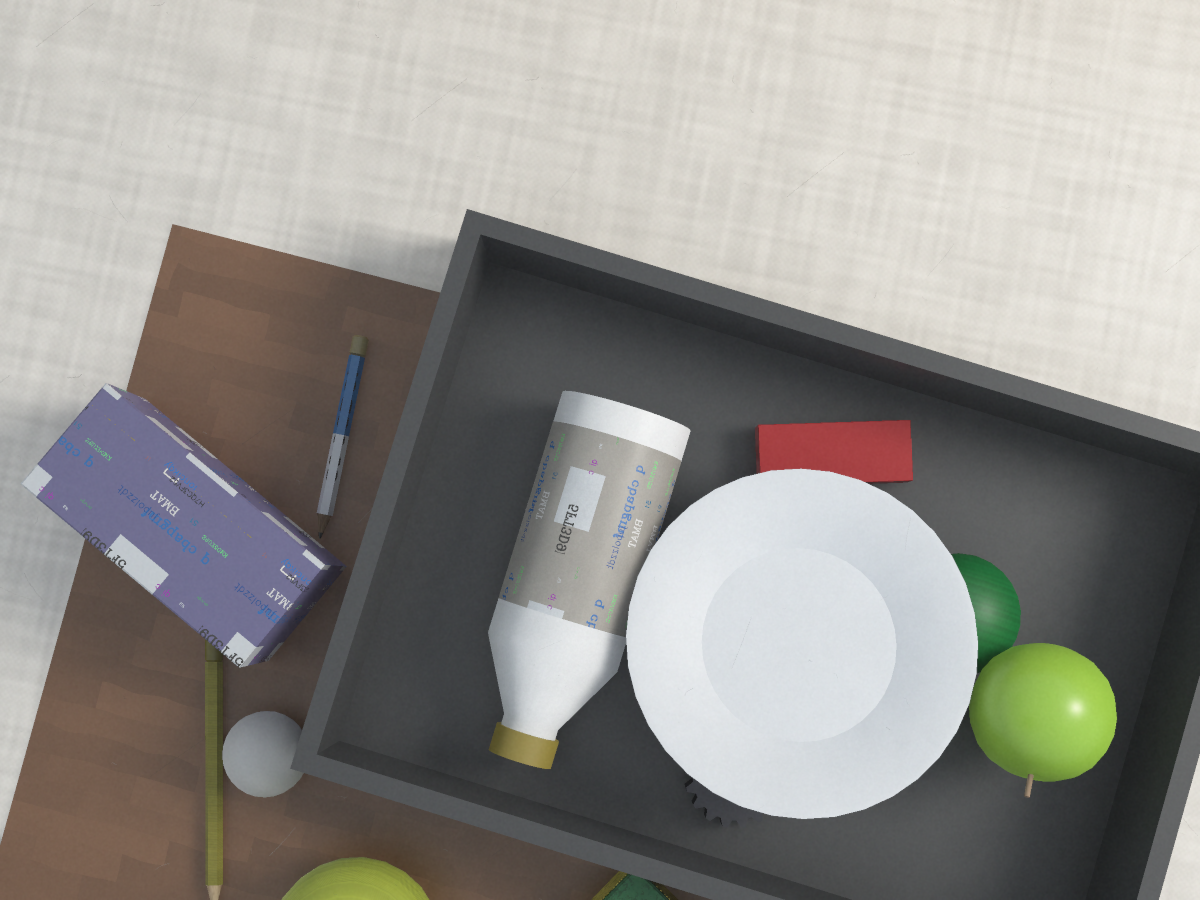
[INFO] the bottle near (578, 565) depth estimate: 0.828m
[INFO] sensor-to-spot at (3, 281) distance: 0.904m
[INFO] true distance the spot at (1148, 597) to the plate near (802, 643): 0.180m
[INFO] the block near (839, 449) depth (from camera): 0.877m
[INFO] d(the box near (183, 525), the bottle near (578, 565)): 0.176m
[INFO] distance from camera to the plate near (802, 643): 0.840m
